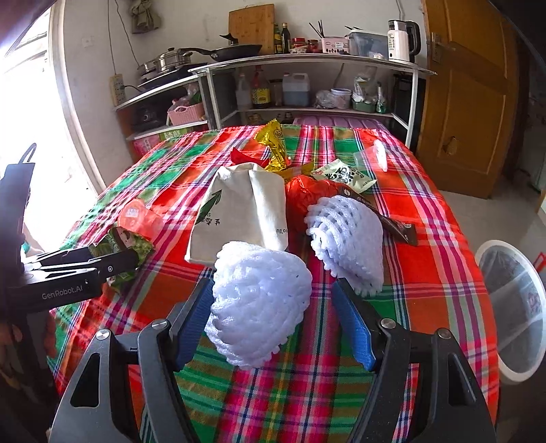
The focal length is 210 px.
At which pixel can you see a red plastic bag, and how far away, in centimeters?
[307, 194], 15.6 centimeters

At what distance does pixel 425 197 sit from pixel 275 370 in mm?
252

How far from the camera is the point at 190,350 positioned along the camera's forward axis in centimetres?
7.2

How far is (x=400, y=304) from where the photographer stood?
5.09 inches

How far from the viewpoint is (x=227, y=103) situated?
103.0cm

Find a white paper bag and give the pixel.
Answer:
(242,208)

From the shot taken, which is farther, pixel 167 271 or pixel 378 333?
pixel 167 271

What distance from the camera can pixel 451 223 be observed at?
0.588 feet

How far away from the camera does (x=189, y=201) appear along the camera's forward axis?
0.812 ft

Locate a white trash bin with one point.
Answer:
(515, 306)

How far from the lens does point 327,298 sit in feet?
0.474

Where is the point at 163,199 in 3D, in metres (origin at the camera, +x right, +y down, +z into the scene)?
(-0.147, -0.041, 0.259)

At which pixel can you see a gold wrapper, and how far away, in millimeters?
[273, 142], 212 millimeters

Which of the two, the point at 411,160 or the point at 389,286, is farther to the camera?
the point at 411,160

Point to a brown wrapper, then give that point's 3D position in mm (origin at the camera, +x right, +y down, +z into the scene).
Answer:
(389, 222), at (104, -7, 165)

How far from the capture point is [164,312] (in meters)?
0.142

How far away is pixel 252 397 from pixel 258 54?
50.08 inches

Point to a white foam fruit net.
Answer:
[259,299]

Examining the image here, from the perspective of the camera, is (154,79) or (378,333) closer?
(378,333)

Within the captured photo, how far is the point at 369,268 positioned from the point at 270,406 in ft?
0.345

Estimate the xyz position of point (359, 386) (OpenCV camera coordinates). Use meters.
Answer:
(0.054, 0.096, 0.094)

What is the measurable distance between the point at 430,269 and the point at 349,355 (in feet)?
0.347

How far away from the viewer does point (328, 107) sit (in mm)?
1039
